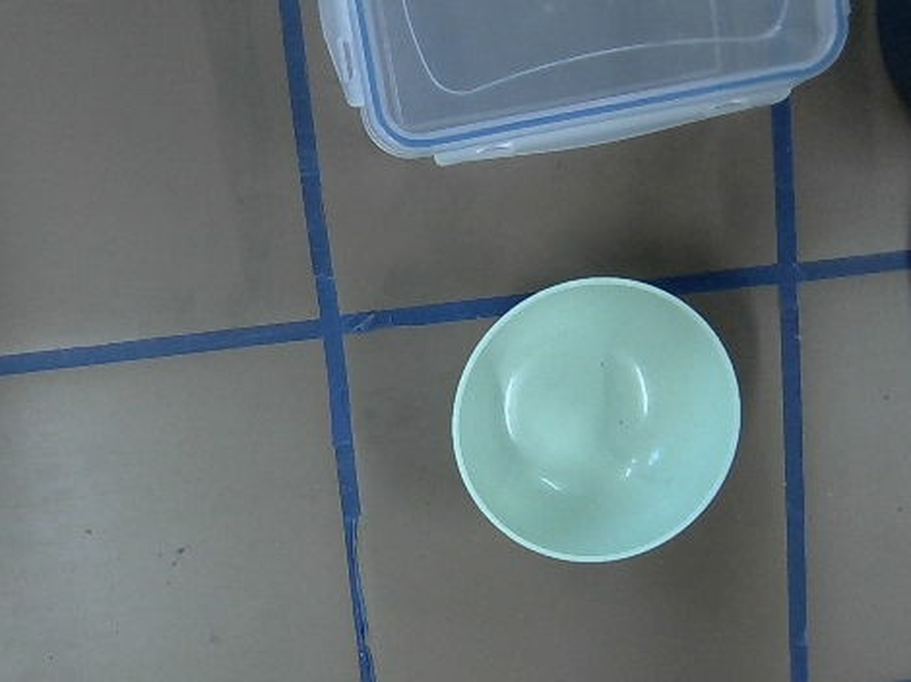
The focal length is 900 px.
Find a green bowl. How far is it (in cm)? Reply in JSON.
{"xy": [594, 427], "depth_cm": 47.5}
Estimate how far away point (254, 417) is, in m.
0.475
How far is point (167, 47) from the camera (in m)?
0.442
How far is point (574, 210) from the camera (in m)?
0.461
